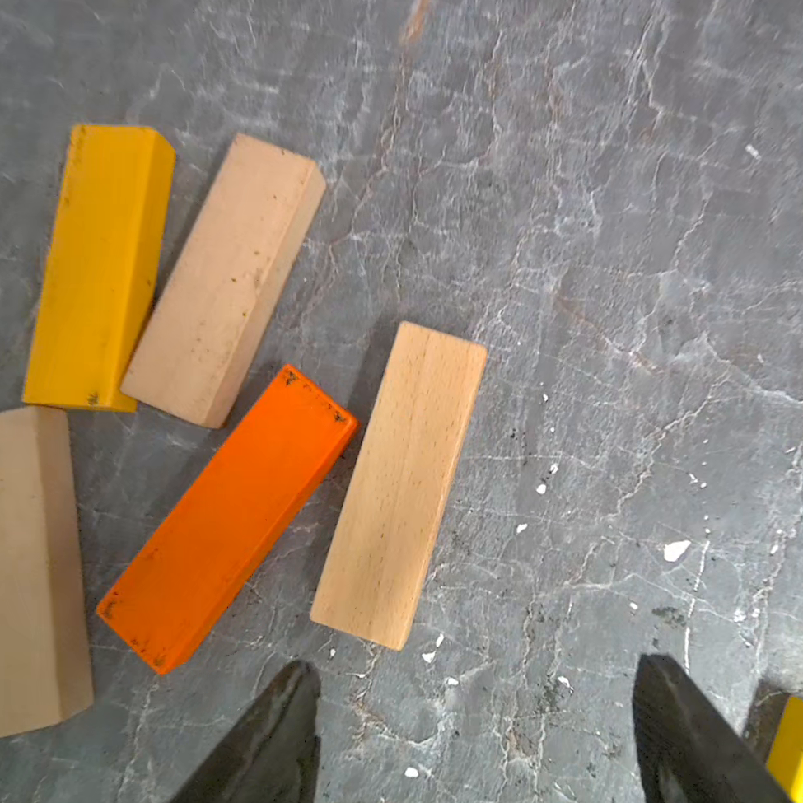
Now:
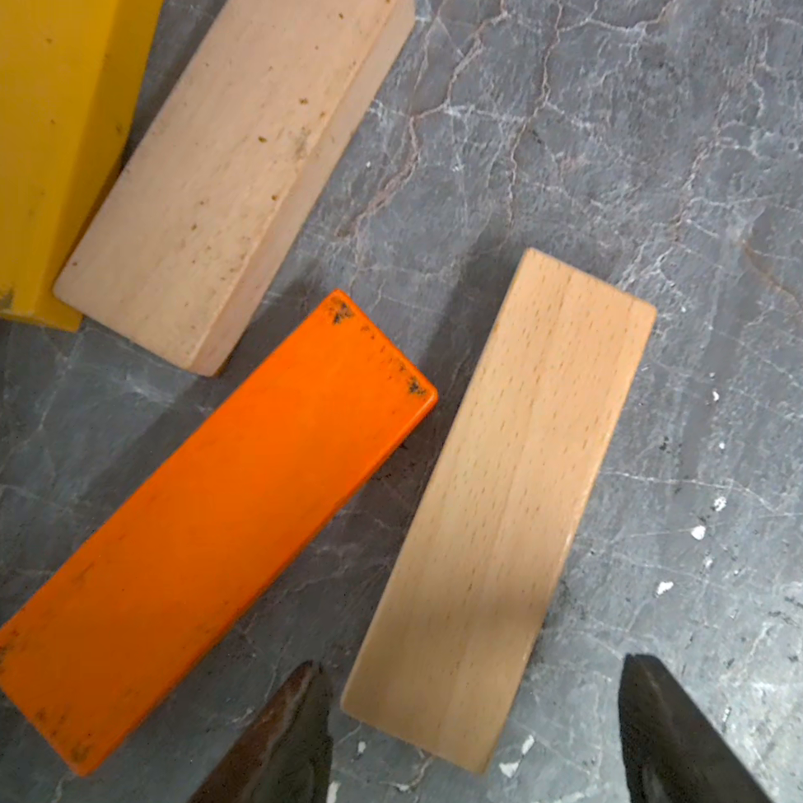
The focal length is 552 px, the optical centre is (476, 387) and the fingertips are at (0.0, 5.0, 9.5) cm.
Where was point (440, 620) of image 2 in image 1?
[365, 558]
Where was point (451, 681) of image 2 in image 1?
[375, 594]
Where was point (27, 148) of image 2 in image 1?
[98, 307]
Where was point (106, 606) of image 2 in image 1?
[166, 573]
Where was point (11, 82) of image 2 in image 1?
[85, 267]
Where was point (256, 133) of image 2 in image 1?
[230, 276]
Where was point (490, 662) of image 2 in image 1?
[398, 579]
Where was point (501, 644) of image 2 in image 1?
[404, 568]
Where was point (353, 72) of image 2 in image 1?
[285, 230]
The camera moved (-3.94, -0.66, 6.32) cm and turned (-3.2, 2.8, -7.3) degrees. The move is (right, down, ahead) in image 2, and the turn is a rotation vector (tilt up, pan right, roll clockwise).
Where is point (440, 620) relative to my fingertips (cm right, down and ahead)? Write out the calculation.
Match in image 1: (365, 558)
Lens distortion: small
Corrected for the turn = (365, 558) rotated by (3.2, -2.8, 7.3) degrees = (320, 510)
Shift in x = 320 - 440 = -120 px
Pixels from centre = 320 - 476 = -156 px
Depth = (focal length · move right - pixels from centre · move ahead) / shift = (552 · (-3.94) - (-156) · 6.32) / (-120) = (-2174.88 - (-985.92)) / (-120) = -1188.96 / (-120) = 9.9 cm
Right of the camera ≈ -0.6 cm
Down from the camera ≈ 3.9 cm
Offset = (right, down, depth) - fingertips = (-0.6, 3.9, 9.9) - (0.0, 5.0, 9.5) = (-0.6, -1.1, 0.4) cm
Would closing now pinch that exact spot? maybe
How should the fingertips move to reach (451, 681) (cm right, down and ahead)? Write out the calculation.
Match in image 1: (375, 594)
Lens distortion: small
Corrected for the turn = (375, 594) rotated by (3.2, -2.8, 7.3) degrees = (326, 546)
Shift in y = 546 - 681 = -135 px
Pixels from centre = 546 - 387 = 159 px
Depth = (focal length · move down - pixels from centre · move ahead) / shift = (552 · (-0.66) - 159 · 6.32) / (-135) = (-364.32 - 1004.88) / (-135) = -1369.2 / (-135) = 10.1 cm
Right of the camera ≈ -0.5 cm
Down from the camera ≈ 5.0 cm
Offset = (right, down, depth) - fingertips = (-0.5, 5.0, 10.1) - (0.0, 5.0, 9.5) = (-0.5, 0.0, 0.6) cm
Would closing now pinch that exact spot? maybe
